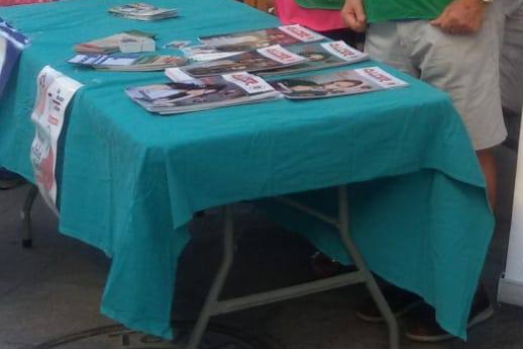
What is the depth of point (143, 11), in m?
4.89
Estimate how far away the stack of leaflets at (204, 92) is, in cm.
381.4
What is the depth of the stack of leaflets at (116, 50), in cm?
424.2
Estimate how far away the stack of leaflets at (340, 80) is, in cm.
393.1
